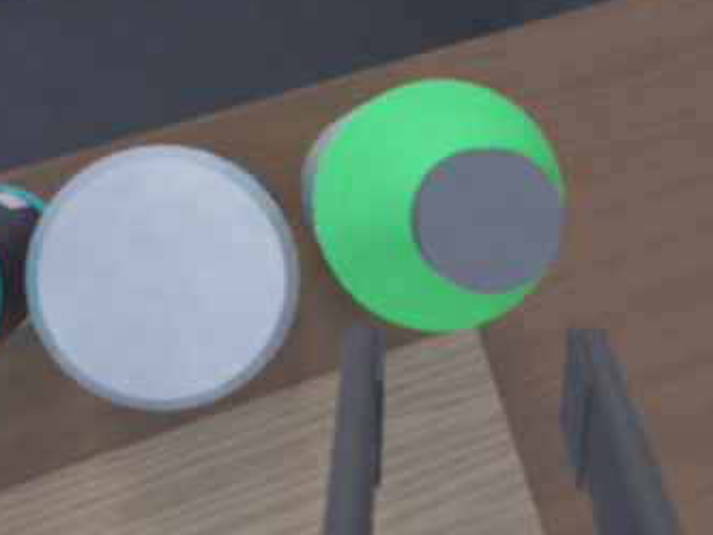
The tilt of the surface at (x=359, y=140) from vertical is 27°.
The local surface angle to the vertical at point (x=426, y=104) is 27°.
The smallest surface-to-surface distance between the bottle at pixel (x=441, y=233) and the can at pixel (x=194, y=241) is 0.7 centimeters.
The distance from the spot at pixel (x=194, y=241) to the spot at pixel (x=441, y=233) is 9.9 centimeters.
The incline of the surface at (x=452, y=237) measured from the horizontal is 0°.
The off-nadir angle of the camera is 8°.
